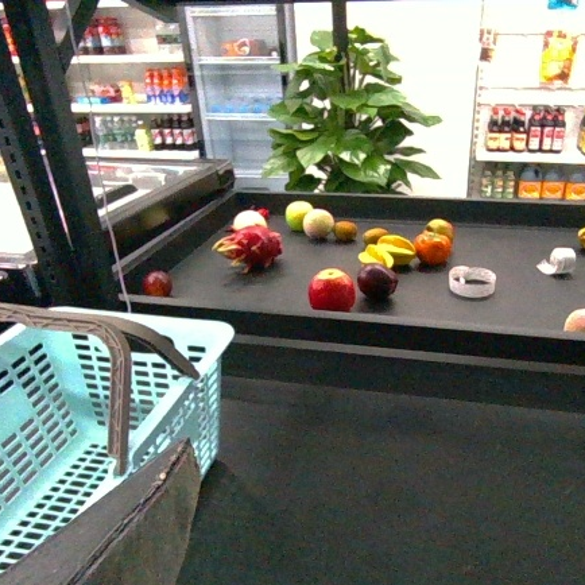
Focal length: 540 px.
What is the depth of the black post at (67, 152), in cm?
80.2
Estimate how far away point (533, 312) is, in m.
1.07
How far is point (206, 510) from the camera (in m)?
0.67
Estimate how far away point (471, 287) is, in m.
1.15
